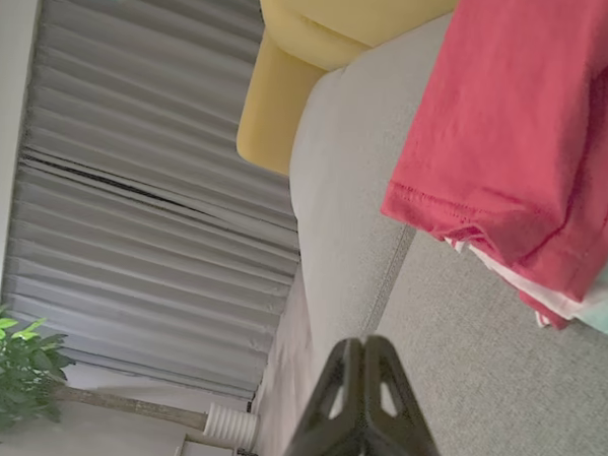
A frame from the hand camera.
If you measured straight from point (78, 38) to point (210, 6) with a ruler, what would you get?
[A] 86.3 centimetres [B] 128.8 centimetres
A

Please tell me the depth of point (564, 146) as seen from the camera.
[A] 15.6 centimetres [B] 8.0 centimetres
A

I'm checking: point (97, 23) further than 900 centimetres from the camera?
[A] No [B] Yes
A

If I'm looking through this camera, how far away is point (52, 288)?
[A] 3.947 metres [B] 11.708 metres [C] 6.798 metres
A

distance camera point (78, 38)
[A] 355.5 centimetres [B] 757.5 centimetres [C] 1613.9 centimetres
A

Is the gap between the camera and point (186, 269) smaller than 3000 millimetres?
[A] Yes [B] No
B

